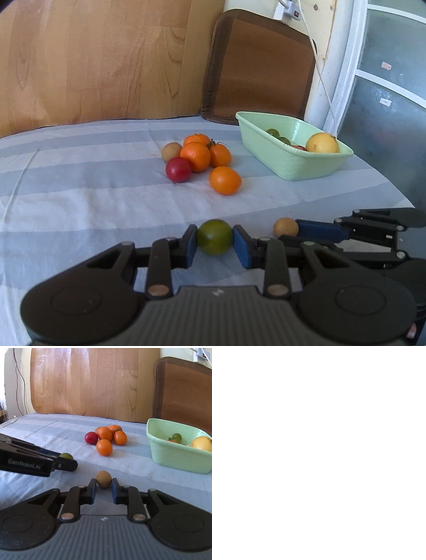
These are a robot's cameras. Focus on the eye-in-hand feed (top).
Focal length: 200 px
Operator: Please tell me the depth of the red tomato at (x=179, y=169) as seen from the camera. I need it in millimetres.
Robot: 212
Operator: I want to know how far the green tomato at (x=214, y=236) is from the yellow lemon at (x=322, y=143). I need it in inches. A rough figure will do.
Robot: 10
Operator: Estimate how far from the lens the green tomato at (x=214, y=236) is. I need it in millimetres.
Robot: 134
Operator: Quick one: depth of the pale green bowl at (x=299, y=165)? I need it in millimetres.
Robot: 240
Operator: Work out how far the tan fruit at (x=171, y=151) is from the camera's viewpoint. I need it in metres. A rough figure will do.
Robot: 0.24
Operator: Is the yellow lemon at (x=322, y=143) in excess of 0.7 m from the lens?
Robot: no
